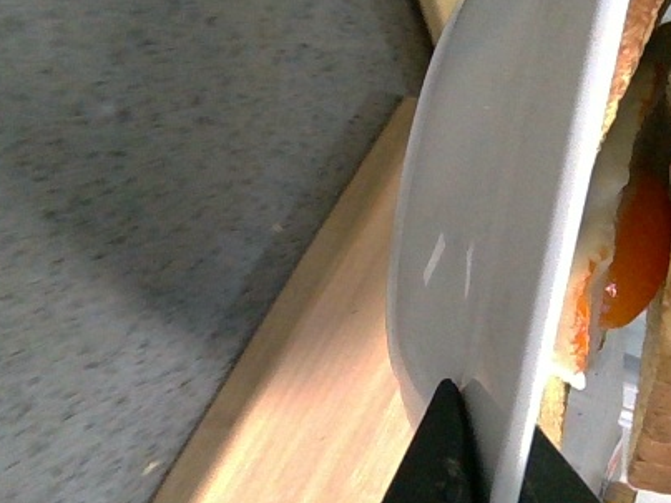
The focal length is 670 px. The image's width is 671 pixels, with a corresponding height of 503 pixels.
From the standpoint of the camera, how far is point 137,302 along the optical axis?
0.618ft

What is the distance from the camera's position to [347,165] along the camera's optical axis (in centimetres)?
25.3

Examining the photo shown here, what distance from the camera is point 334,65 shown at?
0.770ft

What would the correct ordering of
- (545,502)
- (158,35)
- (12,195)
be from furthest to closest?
(158,35) → (12,195) → (545,502)

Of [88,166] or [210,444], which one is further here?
[210,444]

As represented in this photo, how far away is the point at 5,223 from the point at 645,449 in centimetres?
14.4

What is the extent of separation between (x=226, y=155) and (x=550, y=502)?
0.512ft

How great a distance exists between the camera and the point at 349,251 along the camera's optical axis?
244 millimetres

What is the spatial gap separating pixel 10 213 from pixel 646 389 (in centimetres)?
13.9

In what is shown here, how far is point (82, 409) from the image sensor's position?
0.181 metres

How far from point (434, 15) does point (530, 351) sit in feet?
0.716

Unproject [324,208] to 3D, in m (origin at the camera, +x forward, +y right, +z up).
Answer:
(0.247, -0.003, 0.016)

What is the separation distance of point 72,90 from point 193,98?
0.037m

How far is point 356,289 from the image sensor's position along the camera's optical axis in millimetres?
251

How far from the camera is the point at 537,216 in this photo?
73 mm

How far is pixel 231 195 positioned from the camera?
209 mm

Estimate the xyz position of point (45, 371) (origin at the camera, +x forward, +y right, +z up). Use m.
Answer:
(0.170, -0.071, -0.030)

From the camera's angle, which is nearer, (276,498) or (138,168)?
(138,168)

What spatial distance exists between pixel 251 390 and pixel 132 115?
0.312ft

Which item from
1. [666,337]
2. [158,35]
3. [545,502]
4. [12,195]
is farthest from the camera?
[158,35]

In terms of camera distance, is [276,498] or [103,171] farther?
[276,498]

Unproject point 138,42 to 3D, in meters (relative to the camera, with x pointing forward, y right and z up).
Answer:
(0.171, -0.048, 0.051)

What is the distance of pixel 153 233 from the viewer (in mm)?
188
